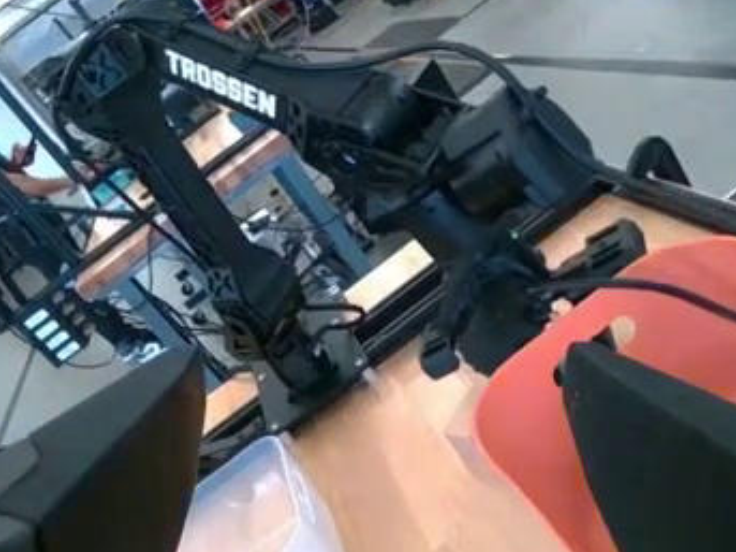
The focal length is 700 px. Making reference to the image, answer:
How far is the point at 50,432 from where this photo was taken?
71 millimetres

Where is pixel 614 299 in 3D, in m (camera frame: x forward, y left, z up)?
(0.410, -0.143, -0.013)

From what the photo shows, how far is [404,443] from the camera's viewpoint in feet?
1.928

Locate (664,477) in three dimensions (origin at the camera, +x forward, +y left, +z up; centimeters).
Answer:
(8.4, -3.5, -2.4)

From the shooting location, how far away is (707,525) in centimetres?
7.7

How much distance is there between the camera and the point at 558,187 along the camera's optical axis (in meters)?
0.417

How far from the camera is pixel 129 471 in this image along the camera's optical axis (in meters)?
0.071

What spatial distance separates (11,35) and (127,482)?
17.060 feet

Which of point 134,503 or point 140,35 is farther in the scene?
point 140,35

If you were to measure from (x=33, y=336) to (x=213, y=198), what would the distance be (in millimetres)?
1476

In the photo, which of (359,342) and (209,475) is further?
(359,342)

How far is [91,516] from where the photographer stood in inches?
2.47

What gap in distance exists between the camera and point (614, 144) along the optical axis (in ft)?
8.083

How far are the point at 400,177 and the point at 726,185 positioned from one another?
5.884 ft

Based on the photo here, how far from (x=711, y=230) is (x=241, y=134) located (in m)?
1.616

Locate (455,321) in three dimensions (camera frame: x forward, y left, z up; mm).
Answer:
(487, -60, -31)

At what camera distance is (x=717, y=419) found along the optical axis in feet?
0.262

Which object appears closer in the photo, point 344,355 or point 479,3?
point 344,355

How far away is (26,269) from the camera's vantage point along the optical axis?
76.83 inches

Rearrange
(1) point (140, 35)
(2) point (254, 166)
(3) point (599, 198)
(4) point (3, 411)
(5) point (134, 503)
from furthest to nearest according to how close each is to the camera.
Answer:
(4) point (3, 411) → (2) point (254, 166) → (3) point (599, 198) → (1) point (140, 35) → (5) point (134, 503)

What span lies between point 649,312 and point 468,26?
15.068 feet

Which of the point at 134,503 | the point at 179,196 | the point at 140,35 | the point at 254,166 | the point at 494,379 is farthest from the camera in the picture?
the point at 254,166

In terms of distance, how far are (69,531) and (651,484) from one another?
6.7 cm
